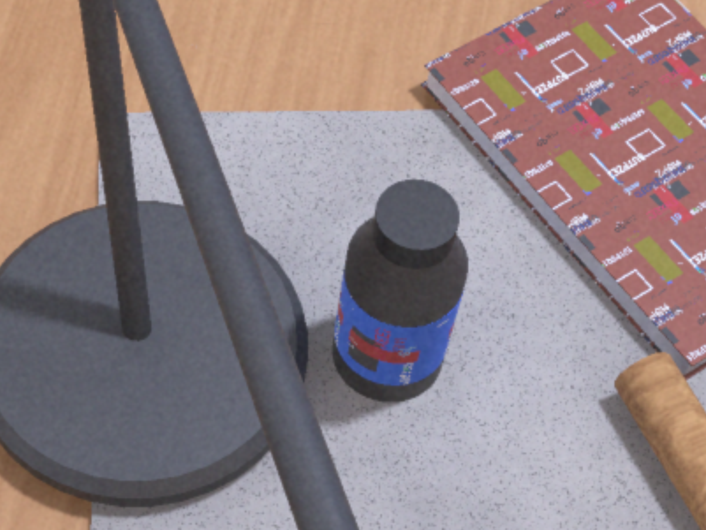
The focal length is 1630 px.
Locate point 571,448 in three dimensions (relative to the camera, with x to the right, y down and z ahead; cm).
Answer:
(8.6, 7.2, 65.2)

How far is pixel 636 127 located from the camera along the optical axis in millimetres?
721

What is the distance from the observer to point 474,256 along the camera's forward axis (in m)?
0.696

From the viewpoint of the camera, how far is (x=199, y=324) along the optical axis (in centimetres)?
64.6

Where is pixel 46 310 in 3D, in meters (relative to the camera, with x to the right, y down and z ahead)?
(-0.122, 0.018, 0.643)

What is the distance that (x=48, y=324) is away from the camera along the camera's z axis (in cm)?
64.0

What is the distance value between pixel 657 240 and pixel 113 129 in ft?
0.811

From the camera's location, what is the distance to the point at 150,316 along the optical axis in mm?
646

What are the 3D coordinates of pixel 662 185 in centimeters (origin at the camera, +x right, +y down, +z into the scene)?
(13.2, -3.4, 70.6)

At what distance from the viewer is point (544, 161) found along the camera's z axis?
70.7 cm

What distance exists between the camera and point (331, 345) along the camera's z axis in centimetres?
66.7

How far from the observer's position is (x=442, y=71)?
0.729m

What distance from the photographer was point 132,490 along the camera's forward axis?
61.0 centimetres
